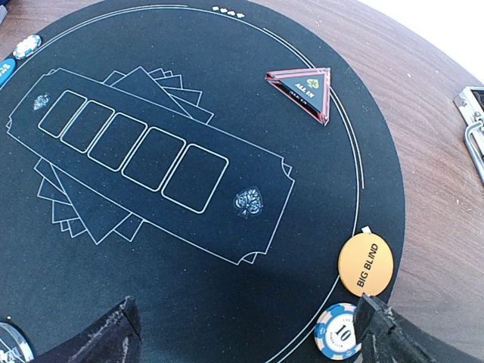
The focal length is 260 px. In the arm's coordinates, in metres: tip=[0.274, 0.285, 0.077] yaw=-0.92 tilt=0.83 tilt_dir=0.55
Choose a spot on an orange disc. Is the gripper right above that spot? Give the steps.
Orange disc: at (365, 262)
Going straight down, the gripper lands at: (238, 305)
Gap right in the image ≈ 0.093 m
Gap up in the image ≈ 0.023 m
Image right, in the arm's axes = (cos(yaw), sin(yaw)) = (cos(-0.92), sin(-0.92)) = (0.606, -0.796)
Image up, in the arm's axes = (-sin(yaw), cos(yaw)) = (0.796, 0.606)
Move = gap right · image right + gap up · image up = 0.093 · (0.606, -0.796) + 0.023 · (0.796, 0.606) = (0.075, -0.060) m
Target = tip + move = (0.274, 0.285) + (0.075, -0.060) = (0.349, 0.225) m
Distance to move = √(0.075² + (-0.060)²) = 0.096 m
Lined up (within 0.02 m)? 0.096 ≥ 0.02, so no
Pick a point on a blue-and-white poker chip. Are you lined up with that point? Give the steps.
Blue-and-white poker chip: at (335, 338)
Going straight down, the gripper lands at: (238, 305)
Gap right in the image ≈ 0.064 m
Gap up in the image ≈ -0.028 m
Image right, in the arm's axes = (cos(yaw), sin(yaw)) = (cos(-0.92), sin(-0.92)) = (0.606, -0.796)
Image up, in the arm's axes = (-sin(yaw), cos(yaw)) = (0.796, 0.606)
Move = gap right · image right + gap up · image up = 0.064 · (0.606, -0.796) + (-0.028) · (0.796, 0.606) = (0.016, -0.068) m
Target = tip + move = (0.274, 0.285) + (0.016, -0.068) = (0.290, 0.217) m
Distance to move = √(0.016² + (-0.068)²) = 0.070 m
Lined up (within 0.02 m)? 0.070 ≥ 0.02, so no
